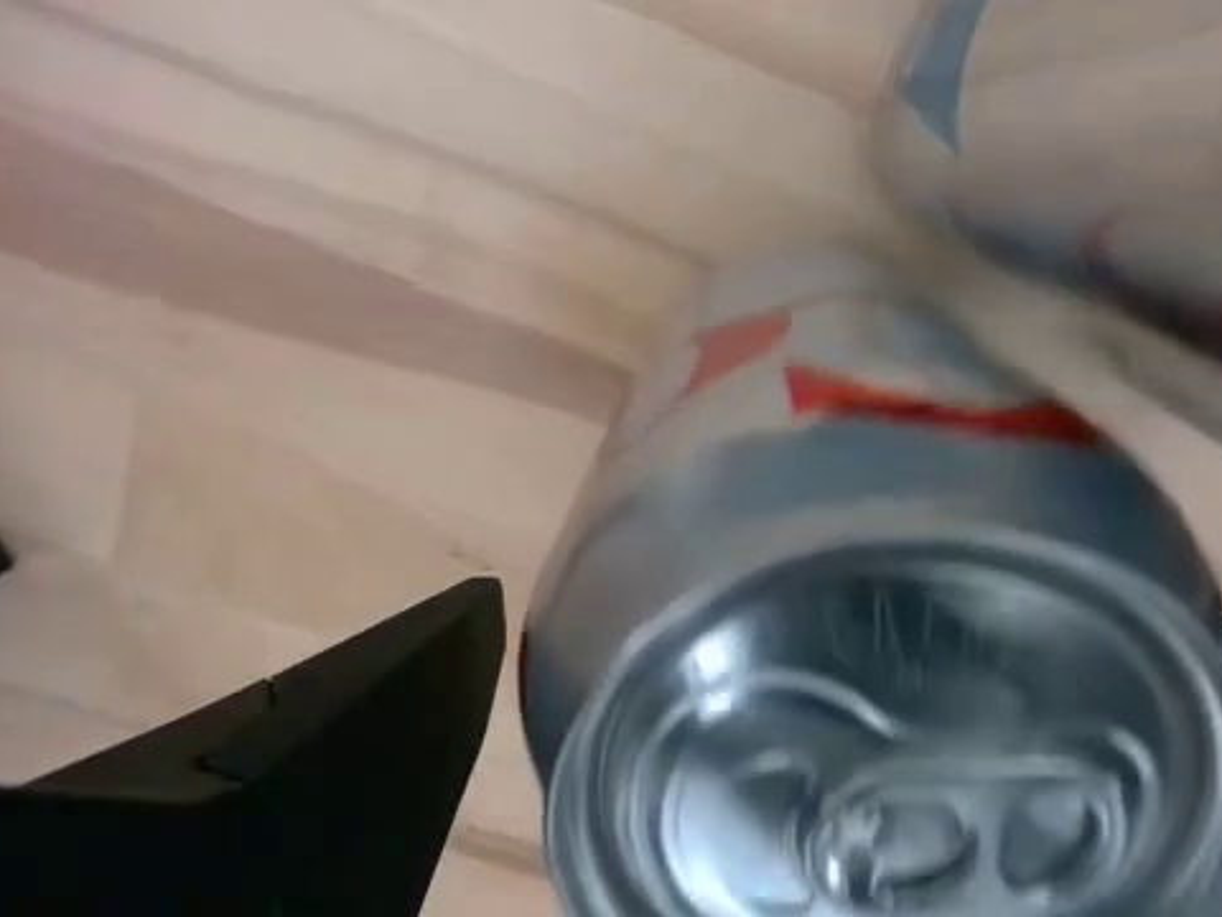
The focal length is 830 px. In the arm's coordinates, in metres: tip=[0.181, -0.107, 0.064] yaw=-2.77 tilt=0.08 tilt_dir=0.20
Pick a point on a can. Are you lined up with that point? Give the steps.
Can: pixel (887, 709)
Where the gripper would land: (804, 603)
Offset right in the picture ≈ 0.006 m
Offset up in the picture ≈ 0.013 m (measured in the arm's xy plane; from this camera angle, the point appears below the landing spot)
Picture right, in the arm's axes = (cos(yaw), sin(yaw)) = (cos(-2.77), sin(-2.77)) = (-0.932, -0.363)
Picture up, in the arm's axes = (-sin(yaw), cos(yaw)) = (0.363, -0.932)
Move = offset right × picture right + offset up × picture up = 0.006 × (-0.932, -0.363) + 0.013 × (0.363, -0.932) = (-0.001, -0.014) m
Target = tip + move = (0.181, -0.107) + (-0.001, -0.014) = (0.180, -0.121) m
Distance to move = √((-0.001)² + (-0.014)²) = 0.014 m
Lined up (within 0.02 m)? 0.014 < 0.02, so yes
